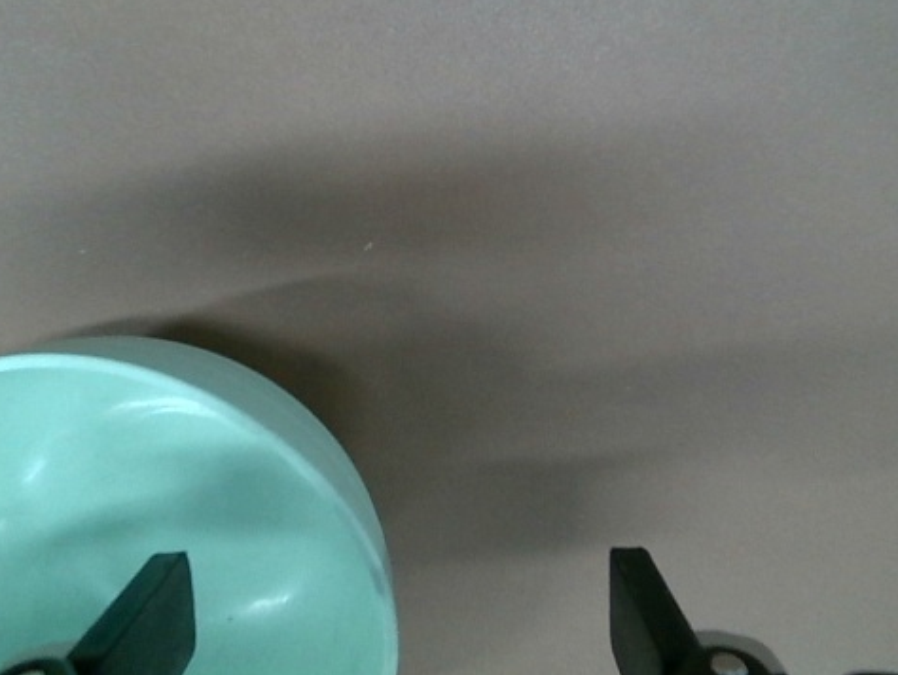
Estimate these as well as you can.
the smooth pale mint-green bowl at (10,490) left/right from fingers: 11.2 centimetres to the left
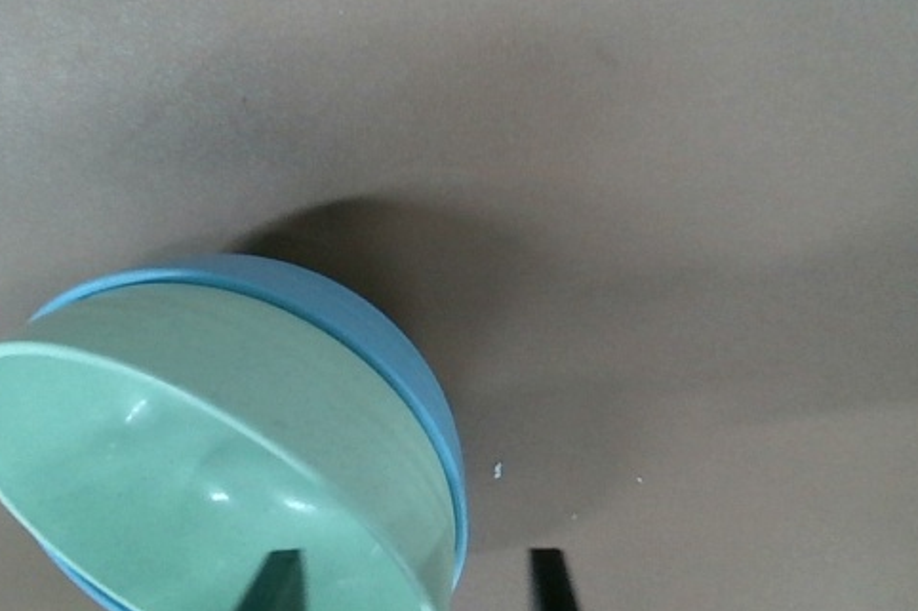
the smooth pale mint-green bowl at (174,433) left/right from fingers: 8.1 centimetres to the left
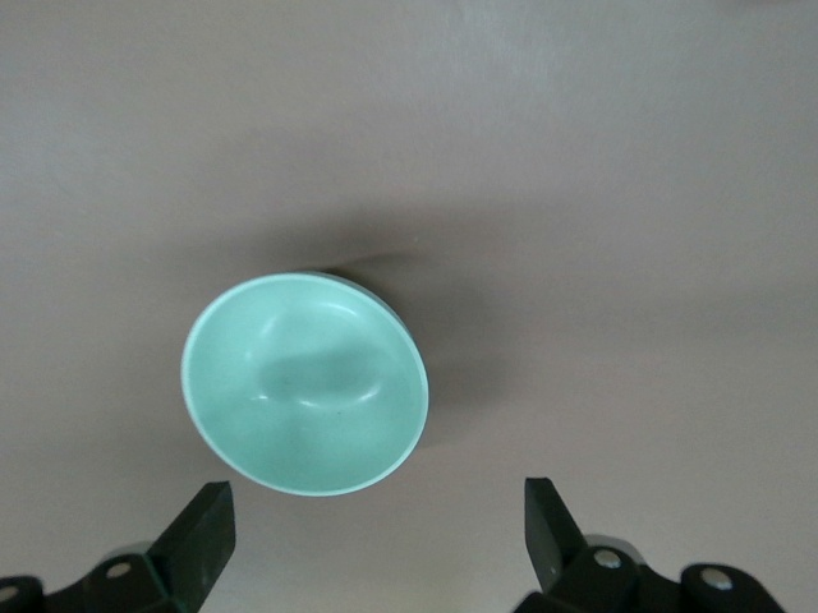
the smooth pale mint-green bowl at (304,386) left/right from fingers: 5.8 centimetres to the left
